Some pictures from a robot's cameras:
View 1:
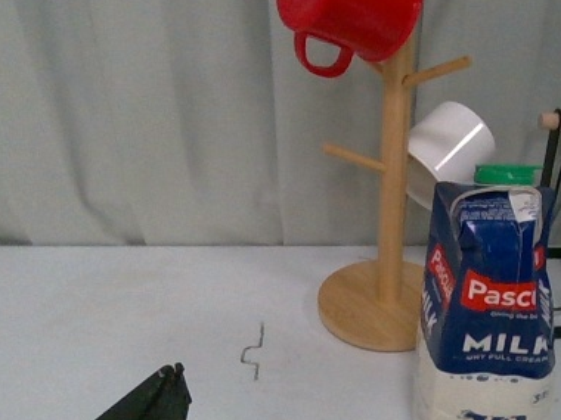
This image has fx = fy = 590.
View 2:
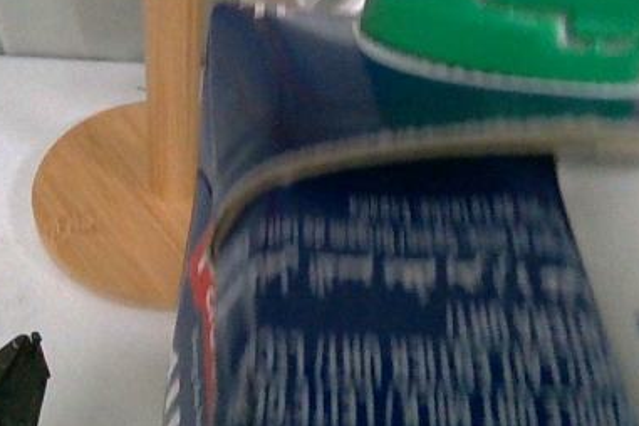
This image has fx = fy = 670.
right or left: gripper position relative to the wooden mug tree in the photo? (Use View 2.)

Right.

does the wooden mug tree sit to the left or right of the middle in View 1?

Right.

